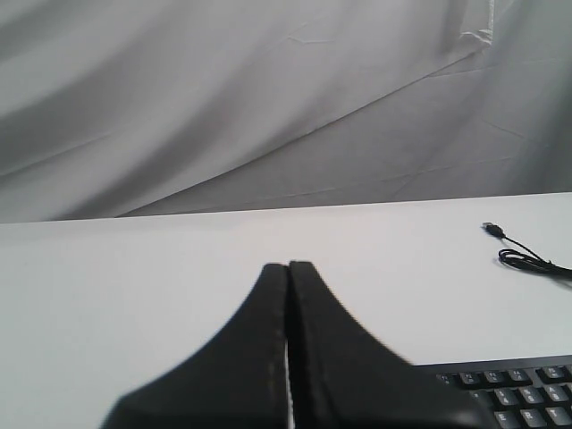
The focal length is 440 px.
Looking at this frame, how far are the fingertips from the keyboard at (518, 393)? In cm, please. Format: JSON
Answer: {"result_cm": 16.9}
